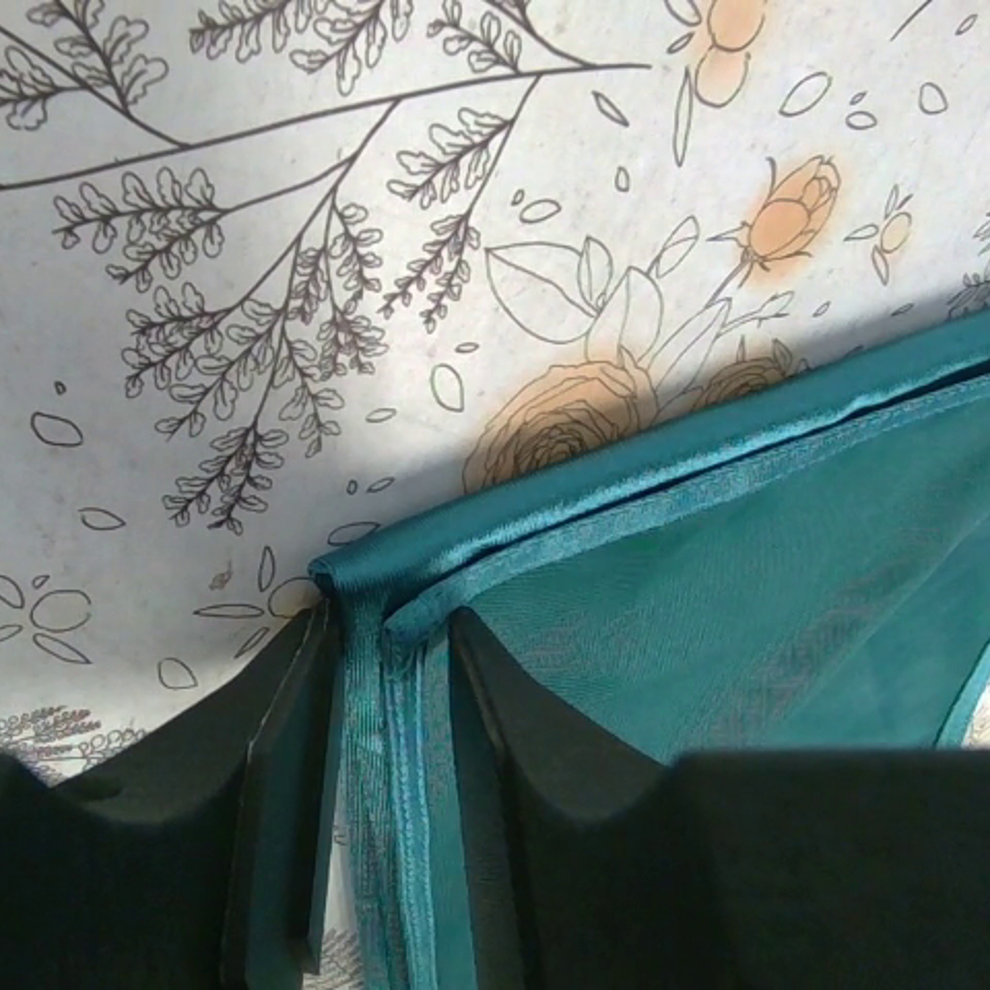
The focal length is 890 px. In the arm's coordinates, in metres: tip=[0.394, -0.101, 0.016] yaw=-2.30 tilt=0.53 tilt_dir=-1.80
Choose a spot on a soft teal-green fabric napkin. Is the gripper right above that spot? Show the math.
Soft teal-green fabric napkin: at (757, 578)
Where the gripper would land: (387, 615)
Offset right in the picture ≈ 0.092 m
Offset up in the picture ≈ -0.026 m, ignoring height (the point only appears above the landing spot because of the viewpoint)
Picture right, in the arm's axes = (cos(yaw), sin(yaw)) = (cos(-2.30), sin(-2.30)) = (-0.666, -0.746)
Picture up, in the arm's axes = (-sin(yaw), cos(yaw)) = (0.746, -0.666)
Move = offset right × picture right + offset up × picture up = 0.092 × (-0.666, -0.746) + (-0.026) × (0.746, -0.666) = (-0.081, -0.051) m
New position = tip + move = (0.394, -0.101) + (-0.081, -0.051) = (0.313, -0.152) m
Length of the move = √((-0.081)² + (-0.051)²) = 0.096 m
Lined up (within 0.02 m)? 0.096 ≥ 0.02, so no
